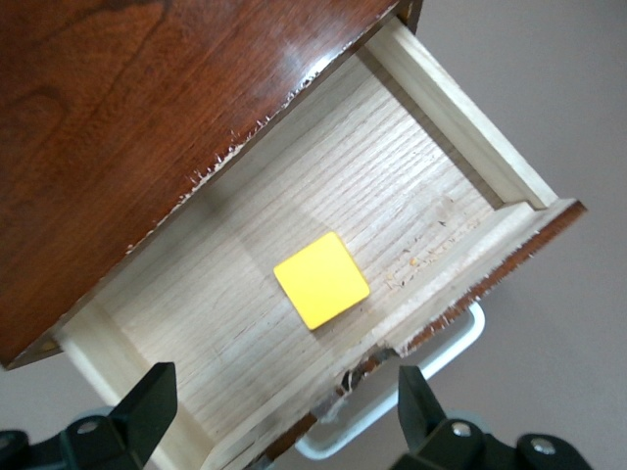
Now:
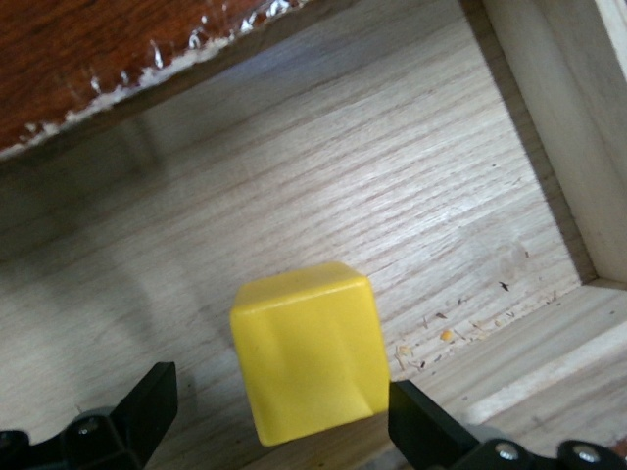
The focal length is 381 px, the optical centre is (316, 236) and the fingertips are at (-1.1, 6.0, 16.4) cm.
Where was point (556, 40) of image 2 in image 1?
[415, 79]
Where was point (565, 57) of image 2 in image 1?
[422, 87]
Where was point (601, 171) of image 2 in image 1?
[467, 141]
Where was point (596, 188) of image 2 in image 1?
[472, 150]
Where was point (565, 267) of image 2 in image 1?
[480, 202]
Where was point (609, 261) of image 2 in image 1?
[501, 190]
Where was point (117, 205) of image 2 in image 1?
[208, 231]
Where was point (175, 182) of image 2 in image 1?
[236, 211]
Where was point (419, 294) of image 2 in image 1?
[389, 240]
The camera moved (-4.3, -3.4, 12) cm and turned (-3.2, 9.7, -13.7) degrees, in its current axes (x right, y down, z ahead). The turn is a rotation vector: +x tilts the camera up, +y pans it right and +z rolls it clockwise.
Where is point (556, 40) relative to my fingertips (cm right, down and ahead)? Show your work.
Match in image 1: (415, 79)
Lens distortion: small
Without the rotation = (415, 79) rotated by (3.2, -9.7, 13.7) degrees = (386, 80)
Shift in x = 386 − 556 = -170 px
Pixels from centre = 386 − 316 = 70 px
Depth = (focal length × move right − pixels from centre × move ahead) / shift = (381 × (-4.3) − 70 × 12) / (-170) = (-1638.3 − 840) / (-170) = -2478.3 / (-170) = 14.6 cm
Right of the camera ≈ 9.4 cm
Down from the camera ≈ -7.6 cm
Offset = (right, down, depth) − fingertips = (9.4, -7.6, 14.6) − (-1.1, 6.0, 16.4) = (10.5, -13.6, -1.8) cm
Would the fingertips close on that exact spot? no
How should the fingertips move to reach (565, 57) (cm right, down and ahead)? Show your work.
Match in image 1: (422, 87)
Lens distortion: small
Without the rotation = (422, 87) rotated by (3.2, -9.7, 13.7) degrees = (391, 90)
Shift in x = 391 − 565 = -174 px
Pixels from centre = 391 − 316 = 75 px
Depth = (focal length × move right − pixels from centre × move ahead) / shift = (381 × (-4.3) − 75 × 12) / (-174) = (-1638.3 − 900) / (-174) = -2538.3 / (-174) = 14.6 cm
Right of the camera ≈ 9.7 cm
Down from the camera ≈ -7.0 cm
Offset = (right, down, depth) − fingertips = (9.7, -7.0, 14.6) − (-1.1, 6.0, 16.4) = (10.8, -13.0, -1.8) cm
Would the fingertips close on that exact spot? no
